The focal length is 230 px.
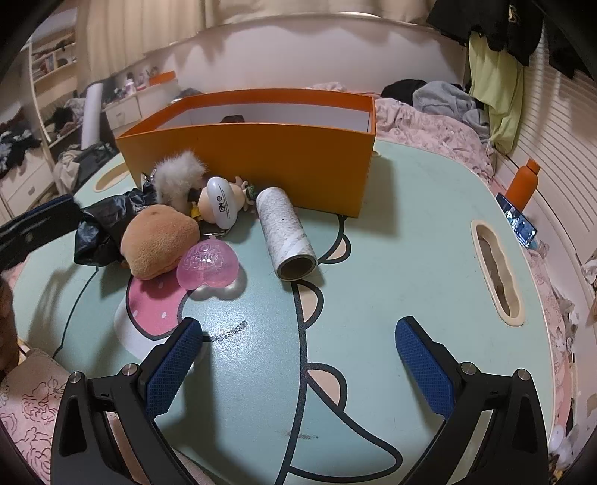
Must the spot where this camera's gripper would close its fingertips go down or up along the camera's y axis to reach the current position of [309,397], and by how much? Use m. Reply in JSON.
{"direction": "down", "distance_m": 0.031}

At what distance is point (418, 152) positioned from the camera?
0.257 metres

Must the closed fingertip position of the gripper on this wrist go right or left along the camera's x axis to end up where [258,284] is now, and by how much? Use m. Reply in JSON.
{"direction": "left", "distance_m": 0.025}

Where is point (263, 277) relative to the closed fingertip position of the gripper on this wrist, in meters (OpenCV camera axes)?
(-0.022, -0.022, 0.010)

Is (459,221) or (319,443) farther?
(459,221)

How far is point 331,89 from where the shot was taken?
931 millimetres

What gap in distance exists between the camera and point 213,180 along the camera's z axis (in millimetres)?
142

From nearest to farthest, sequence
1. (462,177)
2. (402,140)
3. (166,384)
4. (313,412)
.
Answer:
1. (166,384)
2. (313,412)
3. (462,177)
4. (402,140)

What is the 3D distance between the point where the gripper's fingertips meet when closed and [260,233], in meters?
0.067

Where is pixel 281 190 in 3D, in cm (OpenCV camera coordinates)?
(-1.2, -4.5, 15.9)

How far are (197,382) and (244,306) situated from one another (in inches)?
2.02

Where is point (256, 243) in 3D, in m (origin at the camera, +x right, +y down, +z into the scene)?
(-0.029, -0.008, 0.157)

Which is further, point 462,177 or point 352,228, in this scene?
point 462,177

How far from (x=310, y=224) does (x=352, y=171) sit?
4.9 cm

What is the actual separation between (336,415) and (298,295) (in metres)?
0.070

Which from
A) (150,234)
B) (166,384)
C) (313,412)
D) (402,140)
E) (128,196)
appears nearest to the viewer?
(166,384)

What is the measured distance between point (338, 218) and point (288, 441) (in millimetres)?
149

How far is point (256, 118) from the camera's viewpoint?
244mm

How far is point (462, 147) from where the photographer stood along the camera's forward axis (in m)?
0.619

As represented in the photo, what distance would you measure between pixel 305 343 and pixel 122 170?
0.378 meters

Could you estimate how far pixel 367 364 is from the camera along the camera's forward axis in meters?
0.102

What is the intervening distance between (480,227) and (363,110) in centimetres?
16.8

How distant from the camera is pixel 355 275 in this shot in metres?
0.138

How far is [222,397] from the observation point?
0.092 meters

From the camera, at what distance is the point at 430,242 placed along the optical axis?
0.154 m

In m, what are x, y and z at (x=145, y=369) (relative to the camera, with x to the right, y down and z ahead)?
(-0.056, 0.043, 0.063)

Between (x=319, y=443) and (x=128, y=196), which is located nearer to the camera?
(x=319, y=443)
